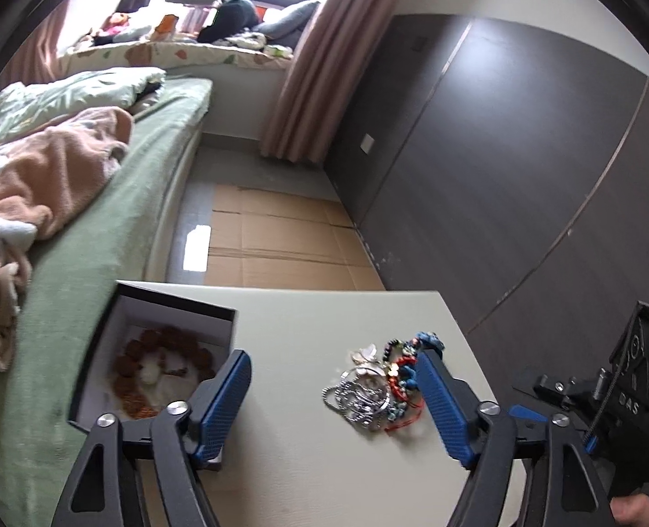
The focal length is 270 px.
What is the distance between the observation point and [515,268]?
57.7 cm

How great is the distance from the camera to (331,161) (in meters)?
1.648

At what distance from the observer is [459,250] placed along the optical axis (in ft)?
2.486

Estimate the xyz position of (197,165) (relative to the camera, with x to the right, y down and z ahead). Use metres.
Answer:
(-0.681, -0.537, 1.279)

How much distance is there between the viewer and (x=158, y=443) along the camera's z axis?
0.174 ft

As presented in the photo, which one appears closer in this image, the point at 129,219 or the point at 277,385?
the point at 277,385

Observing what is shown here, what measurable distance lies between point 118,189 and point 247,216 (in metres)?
0.799

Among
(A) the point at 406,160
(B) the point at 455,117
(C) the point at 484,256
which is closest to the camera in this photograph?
(C) the point at 484,256

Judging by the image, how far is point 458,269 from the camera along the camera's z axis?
2.485 feet

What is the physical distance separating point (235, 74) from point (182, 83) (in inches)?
15.44

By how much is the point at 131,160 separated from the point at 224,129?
4.064 feet

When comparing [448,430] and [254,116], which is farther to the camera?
[254,116]

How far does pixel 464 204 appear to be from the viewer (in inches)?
29.41

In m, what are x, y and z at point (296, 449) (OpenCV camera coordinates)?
(-0.024, 0.149, 0.180)

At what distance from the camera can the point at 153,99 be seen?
58.9 cm

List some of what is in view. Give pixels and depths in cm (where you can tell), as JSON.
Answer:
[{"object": "white table", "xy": [321, 481], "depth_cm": 16.5}, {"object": "peach blanket", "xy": [44, 173]}, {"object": "dark wardrobe", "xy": [528, 151], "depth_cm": 53.3}, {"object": "green sheet", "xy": [110, 222], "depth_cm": 27.4}, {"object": "brown bead bracelet", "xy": [154, 371]}]

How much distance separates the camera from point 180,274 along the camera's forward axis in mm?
784

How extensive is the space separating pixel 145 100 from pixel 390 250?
1.035m
